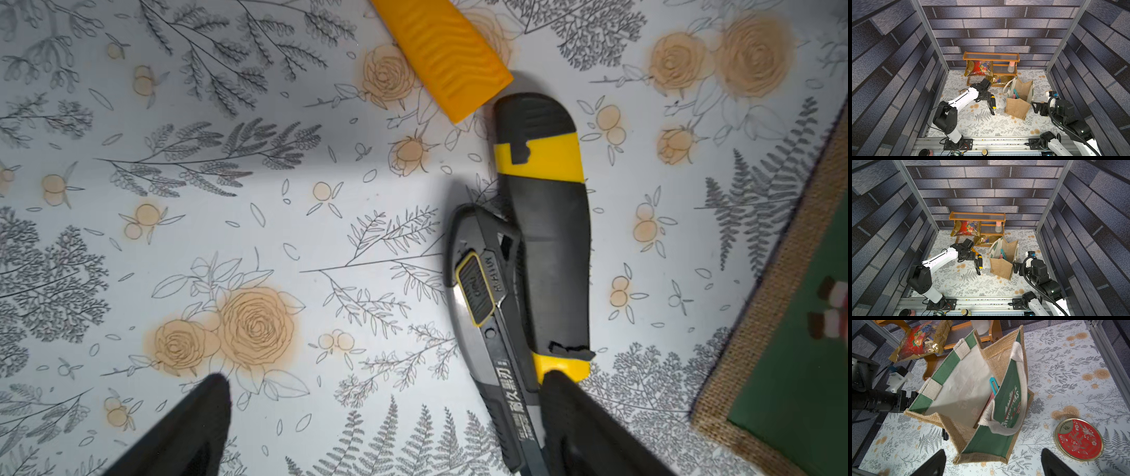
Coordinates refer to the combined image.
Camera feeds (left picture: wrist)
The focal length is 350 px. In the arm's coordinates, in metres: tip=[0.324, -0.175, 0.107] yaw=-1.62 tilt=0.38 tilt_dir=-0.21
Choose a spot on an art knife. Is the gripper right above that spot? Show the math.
Art knife: pixel (550, 230)
Where the gripper would land: (370, 273)
Offset right in the image ≈ 0.085 m
Offset up in the image ≈ 0.024 m
Image right, in the arm's axes = (cos(yaw), sin(yaw)) = (cos(-1.62), sin(-1.62)) = (-0.049, -0.999)
Image up, in the arm's axes = (-sin(yaw), cos(yaw)) = (0.999, -0.049)
Move = offset right · image right + offset up · image up = 0.085 · (-0.049, -0.999) + 0.024 · (0.999, -0.049) = (0.020, -0.086) m
Target = tip + move = (0.324, -0.175) + (0.020, -0.086) = (0.344, -0.261) m
Distance to move = √(0.020² + (-0.086)²) = 0.088 m
Lined up (within 0.02 m)? 0.088 ≥ 0.02, so no
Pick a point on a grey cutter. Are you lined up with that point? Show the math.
Grey cutter: pixel (492, 328)
Where the gripper would land: (370, 273)
Offset right in the image ≈ 0.058 m
Offset up in the image ≈ -0.020 m
Image right, in the arm's axes = (cos(yaw), sin(yaw)) = (cos(-1.62), sin(-1.62)) = (-0.049, -0.999)
Image up, in the arm's axes = (-sin(yaw), cos(yaw)) = (0.999, -0.049)
Move = offset right · image right + offset up · image up = 0.058 · (-0.049, -0.999) + (-0.020) · (0.999, -0.049) = (-0.023, -0.057) m
Target = tip + move = (0.324, -0.175) + (-0.023, -0.057) = (0.301, -0.232) m
Distance to move = √((-0.023)² + (-0.057)²) = 0.061 m
Lined up (within 0.02 m)? 0.061 ≥ 0.02, so no
